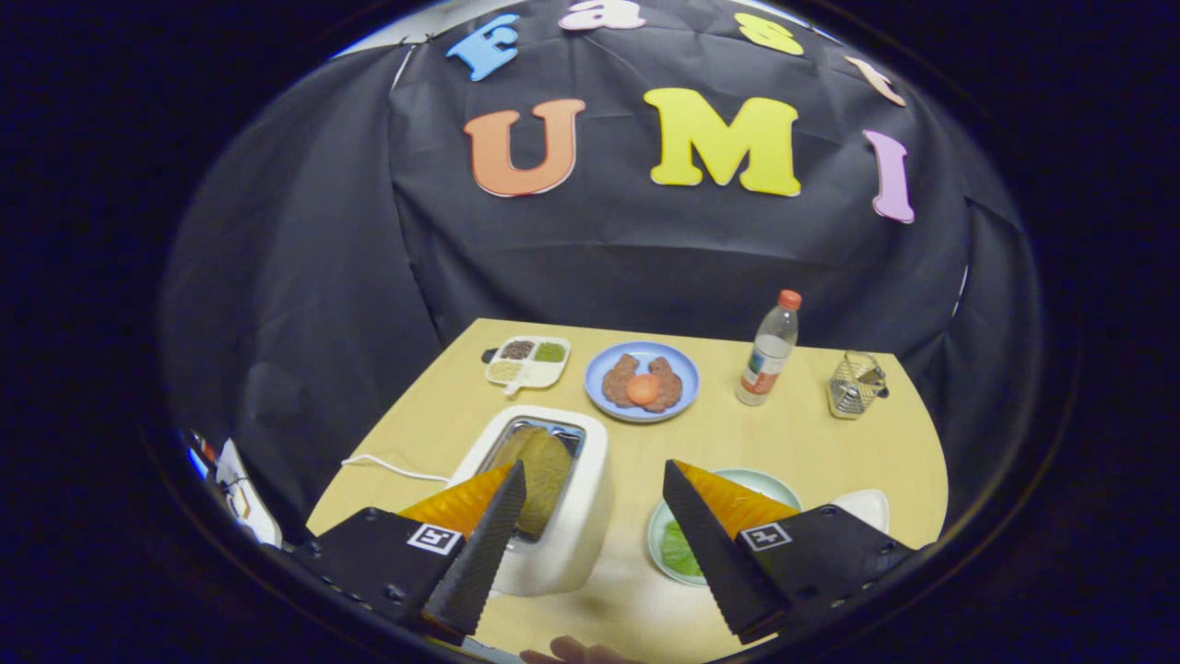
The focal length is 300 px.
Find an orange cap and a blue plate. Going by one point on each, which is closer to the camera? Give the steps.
Orange cap: at (788, 298), depth ~ 34.8 cm
Blue plate: at (645, 351), depth ~ 58.9 cm
Comparison: 34.8 < 58.9
Closer to the camera: orange cap
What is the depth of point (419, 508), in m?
0.080
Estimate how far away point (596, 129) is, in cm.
51.5
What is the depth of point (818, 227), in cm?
51.9
